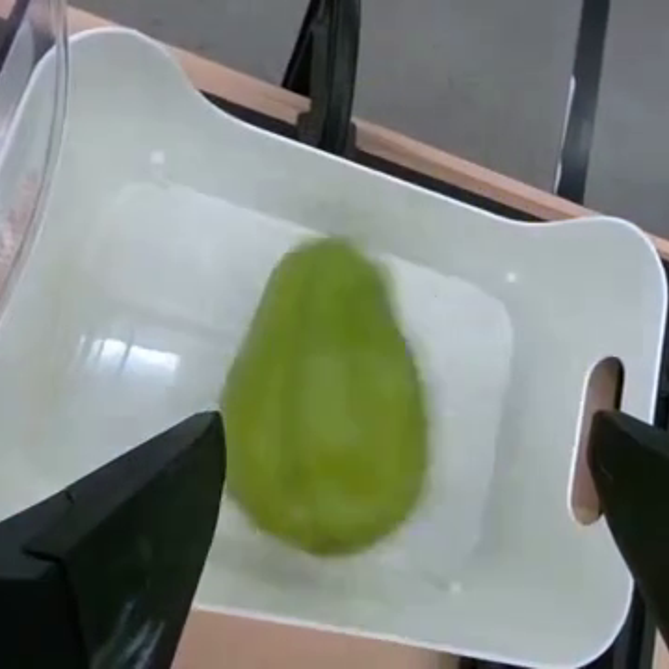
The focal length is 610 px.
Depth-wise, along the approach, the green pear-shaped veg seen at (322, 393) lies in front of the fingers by 6.8 cm.
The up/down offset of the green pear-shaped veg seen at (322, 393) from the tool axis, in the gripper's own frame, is 2.3 cm down.
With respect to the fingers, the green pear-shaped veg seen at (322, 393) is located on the left.
